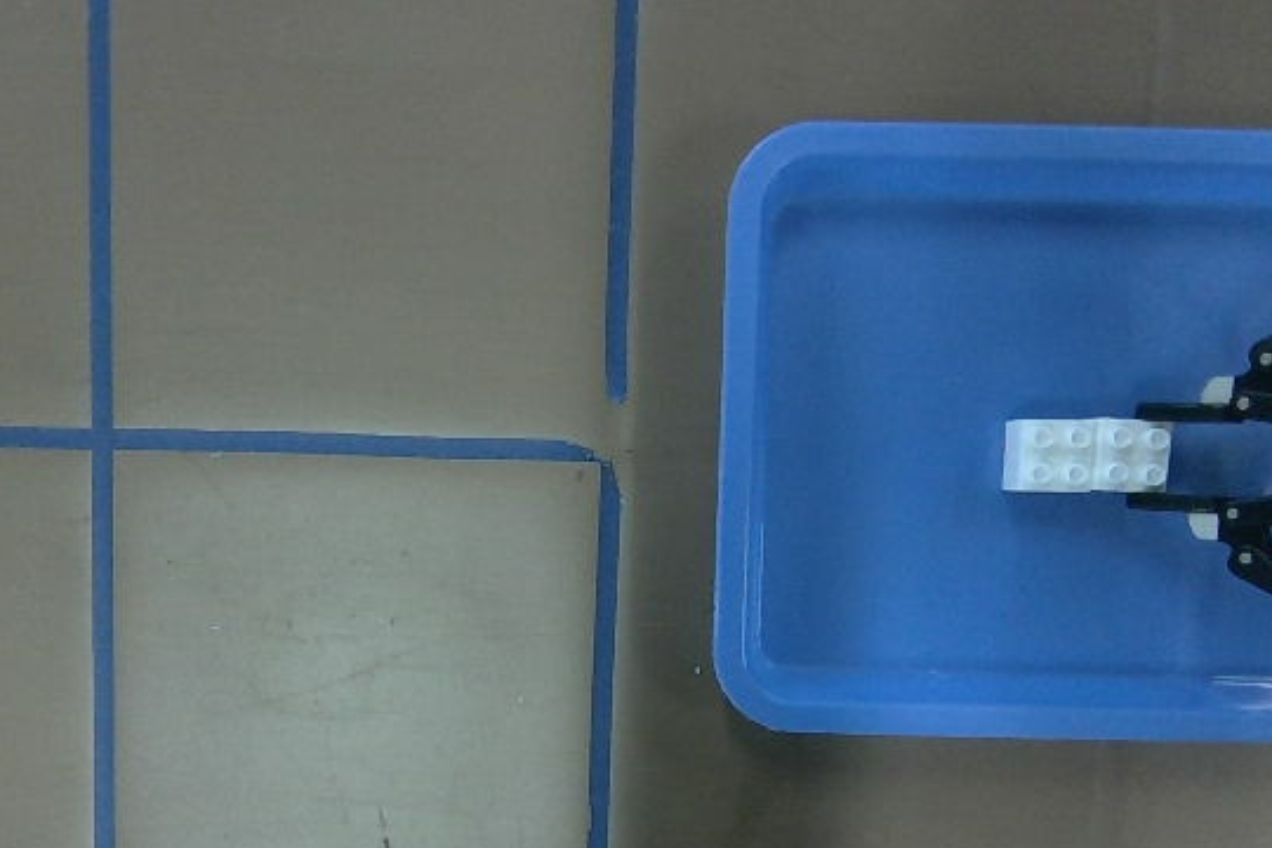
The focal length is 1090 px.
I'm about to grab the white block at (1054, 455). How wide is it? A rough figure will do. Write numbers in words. Three centimetres.
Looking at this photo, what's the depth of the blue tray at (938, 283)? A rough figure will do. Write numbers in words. Fifty centimetres.
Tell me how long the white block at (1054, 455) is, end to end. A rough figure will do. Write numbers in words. Seven centimetres.
